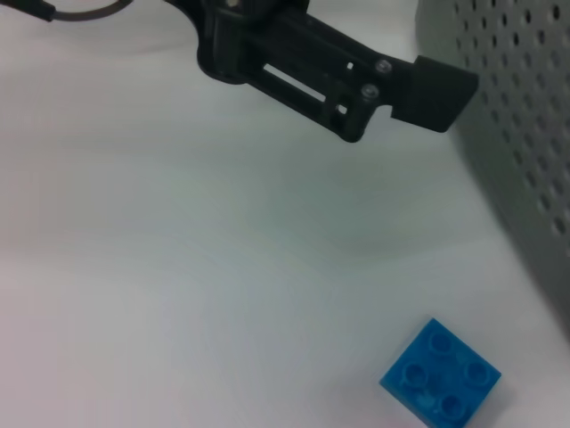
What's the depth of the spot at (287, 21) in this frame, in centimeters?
about 14.4 cm
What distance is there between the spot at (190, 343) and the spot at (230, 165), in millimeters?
about 89 mm
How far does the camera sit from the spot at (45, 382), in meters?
about 0.211 m
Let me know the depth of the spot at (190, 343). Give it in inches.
about 8.7 in
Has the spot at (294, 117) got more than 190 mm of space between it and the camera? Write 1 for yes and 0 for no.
1
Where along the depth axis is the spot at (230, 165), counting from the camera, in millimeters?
about 264 mm
